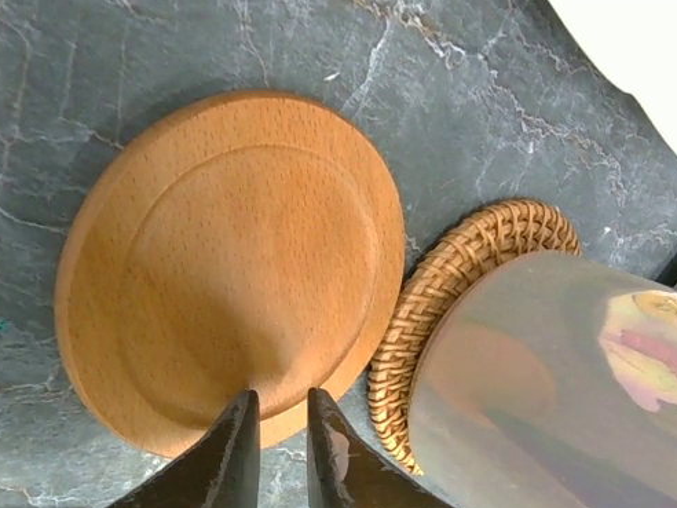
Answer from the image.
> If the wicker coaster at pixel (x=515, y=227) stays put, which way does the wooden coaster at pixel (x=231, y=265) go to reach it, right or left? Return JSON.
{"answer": "right"}
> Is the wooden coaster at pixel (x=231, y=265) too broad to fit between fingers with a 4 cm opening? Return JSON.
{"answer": true}
